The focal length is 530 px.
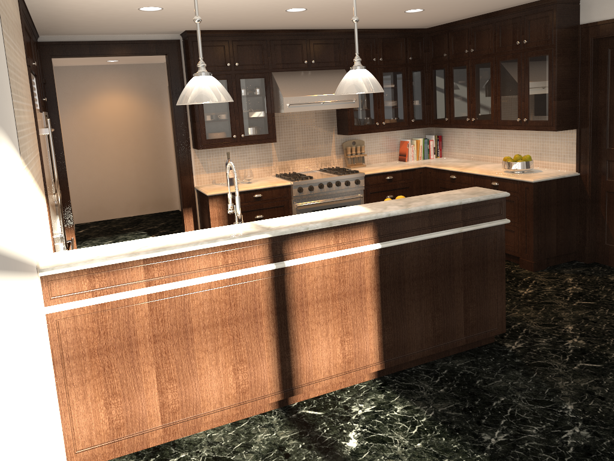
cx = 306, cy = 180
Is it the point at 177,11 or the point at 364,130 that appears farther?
the point at 364,130

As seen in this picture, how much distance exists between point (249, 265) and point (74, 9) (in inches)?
102

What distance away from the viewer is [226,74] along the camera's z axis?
5.75 m

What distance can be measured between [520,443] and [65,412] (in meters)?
2.27

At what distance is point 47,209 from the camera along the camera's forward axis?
3.51 metres

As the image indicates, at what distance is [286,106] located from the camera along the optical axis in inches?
226

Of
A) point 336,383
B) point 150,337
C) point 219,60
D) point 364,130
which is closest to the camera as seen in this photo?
point 150,337

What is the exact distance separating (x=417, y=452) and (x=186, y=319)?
1359 mm

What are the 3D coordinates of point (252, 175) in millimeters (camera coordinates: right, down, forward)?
(-615, -54, 5937)

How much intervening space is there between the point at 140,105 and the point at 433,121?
16.6 feet

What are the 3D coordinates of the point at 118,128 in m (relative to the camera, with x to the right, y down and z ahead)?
(-3.19, -0.88, 8.97)

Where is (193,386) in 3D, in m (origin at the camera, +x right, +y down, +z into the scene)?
(-0.61, 1.10, 2.84)

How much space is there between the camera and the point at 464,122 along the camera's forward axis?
20.6ft

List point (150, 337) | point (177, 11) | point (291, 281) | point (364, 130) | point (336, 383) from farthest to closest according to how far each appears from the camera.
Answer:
point (364, 130), point (177, 11), point (336, 383), point (291, 281), point (150, 337)

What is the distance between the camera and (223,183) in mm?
6104

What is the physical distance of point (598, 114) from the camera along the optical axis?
16.7 feet

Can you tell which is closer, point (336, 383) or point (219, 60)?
point (336, 383)

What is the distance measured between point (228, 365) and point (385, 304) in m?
1.02

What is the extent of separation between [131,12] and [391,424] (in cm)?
360

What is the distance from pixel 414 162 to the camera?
685 cm

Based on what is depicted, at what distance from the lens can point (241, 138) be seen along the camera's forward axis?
5899 millimetres

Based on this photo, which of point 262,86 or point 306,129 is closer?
point 262,86

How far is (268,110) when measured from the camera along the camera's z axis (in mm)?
5988
